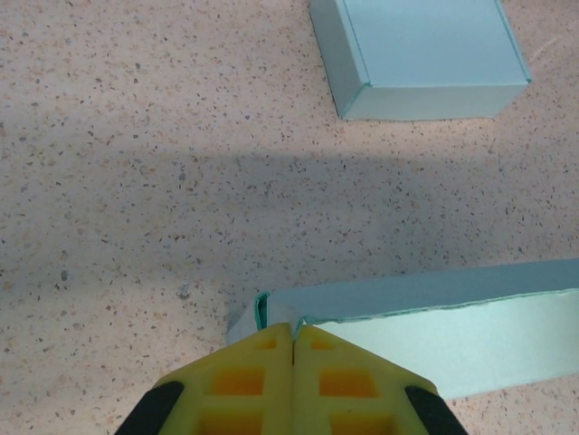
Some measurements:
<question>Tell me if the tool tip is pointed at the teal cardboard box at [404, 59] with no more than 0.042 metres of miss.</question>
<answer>no</answer>
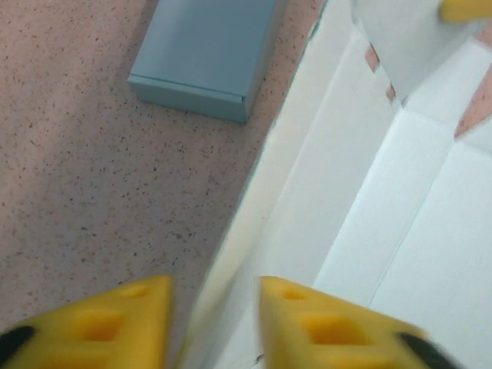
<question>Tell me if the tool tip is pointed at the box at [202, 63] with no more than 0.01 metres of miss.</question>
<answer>no</answer>
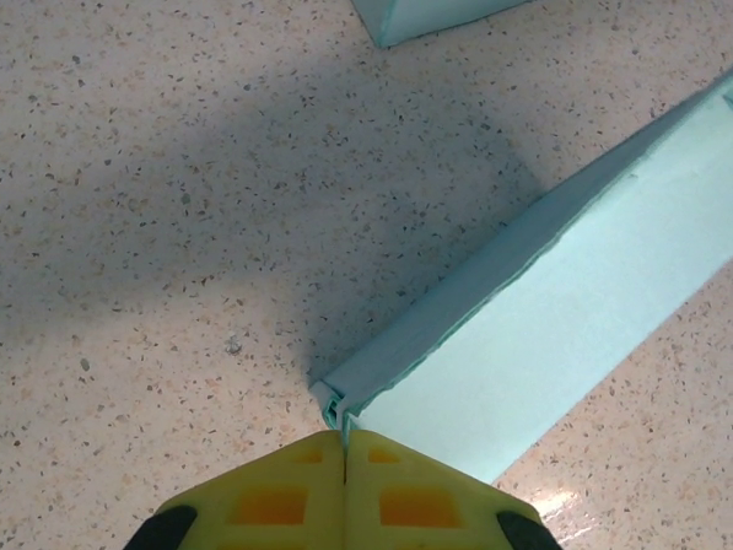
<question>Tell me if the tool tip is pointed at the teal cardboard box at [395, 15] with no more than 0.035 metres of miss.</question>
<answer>no</answer>
